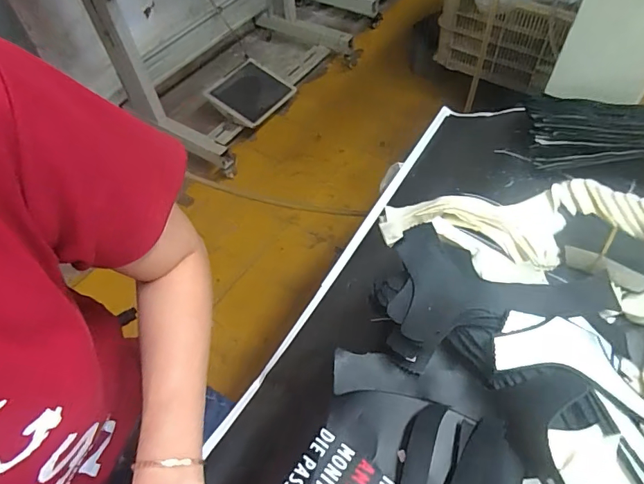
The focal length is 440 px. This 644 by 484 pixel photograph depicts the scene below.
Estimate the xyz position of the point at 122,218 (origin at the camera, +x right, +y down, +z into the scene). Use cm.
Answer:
(-12.6, -1.5, 27.8)

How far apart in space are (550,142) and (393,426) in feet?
1.138

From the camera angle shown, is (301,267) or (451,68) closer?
(301,267)

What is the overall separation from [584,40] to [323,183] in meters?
1.129

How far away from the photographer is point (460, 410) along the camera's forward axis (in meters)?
0.348

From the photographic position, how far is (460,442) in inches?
13.07

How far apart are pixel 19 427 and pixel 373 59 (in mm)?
1778

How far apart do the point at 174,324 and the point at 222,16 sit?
1.485m

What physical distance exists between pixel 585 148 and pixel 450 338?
269mm

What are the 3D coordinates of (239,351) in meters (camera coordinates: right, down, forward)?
(-0.213, 0.281, 1.133)

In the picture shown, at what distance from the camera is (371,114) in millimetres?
1631

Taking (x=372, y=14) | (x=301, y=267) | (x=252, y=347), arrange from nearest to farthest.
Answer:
1. (x=252, y=347)
2. (x=301, y=267)
3. (x=372, y=14)

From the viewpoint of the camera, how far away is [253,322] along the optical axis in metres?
1.208

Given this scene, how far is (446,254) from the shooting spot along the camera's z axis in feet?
1.270

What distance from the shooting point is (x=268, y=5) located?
5.600ft

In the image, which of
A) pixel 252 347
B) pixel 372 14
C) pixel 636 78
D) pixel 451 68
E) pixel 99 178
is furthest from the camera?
pixel 372 14

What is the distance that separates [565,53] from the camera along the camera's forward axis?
0.488 m

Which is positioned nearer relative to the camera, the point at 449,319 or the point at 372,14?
the point at 449,319

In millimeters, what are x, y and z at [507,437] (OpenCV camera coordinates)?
(137, 144, 325)

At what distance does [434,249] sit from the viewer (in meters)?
0.385

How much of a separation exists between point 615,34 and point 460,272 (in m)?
0.308

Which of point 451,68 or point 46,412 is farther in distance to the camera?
point 451,68

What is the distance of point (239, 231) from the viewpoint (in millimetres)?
1322
